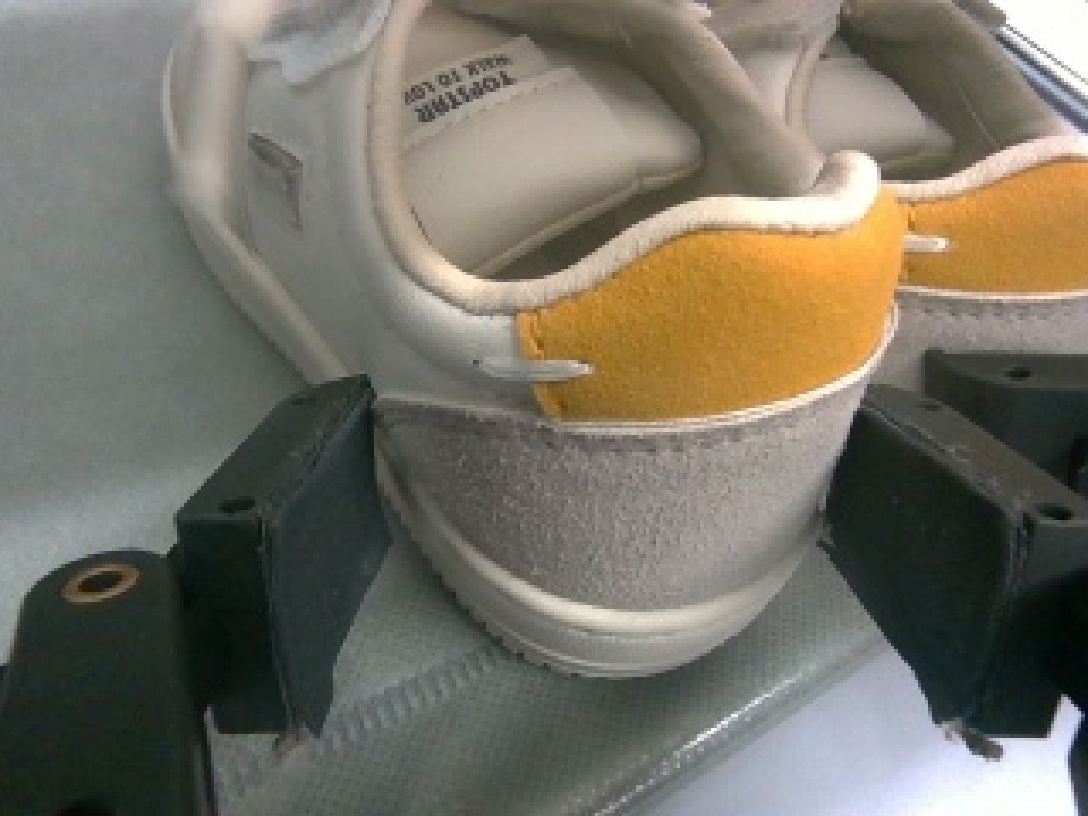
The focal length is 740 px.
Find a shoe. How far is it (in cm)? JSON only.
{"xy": [518, 222], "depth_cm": 9.6}
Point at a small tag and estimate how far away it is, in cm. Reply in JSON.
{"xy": [491, 73], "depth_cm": 10.8}
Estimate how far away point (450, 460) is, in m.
0.082
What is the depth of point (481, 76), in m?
0.108
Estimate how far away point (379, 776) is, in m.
0.097
